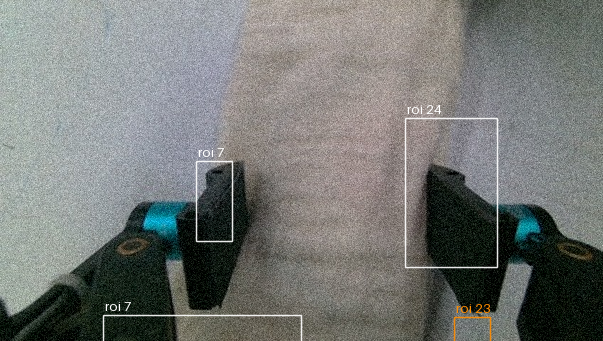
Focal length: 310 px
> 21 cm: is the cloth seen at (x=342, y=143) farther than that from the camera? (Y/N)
N
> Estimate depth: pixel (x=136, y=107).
Maybe 11.3 cm.
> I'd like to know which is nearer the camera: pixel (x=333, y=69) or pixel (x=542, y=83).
Pixel (x=333, y=69), I think.
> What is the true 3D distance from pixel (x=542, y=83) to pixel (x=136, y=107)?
About 15.5 cm.
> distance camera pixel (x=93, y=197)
10.6 cm from the camera.
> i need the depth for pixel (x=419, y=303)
Maybe 8.4 cm.
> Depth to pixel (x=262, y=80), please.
It's about 9.6 cm away.
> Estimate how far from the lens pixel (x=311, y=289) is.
About 8.1 cm.
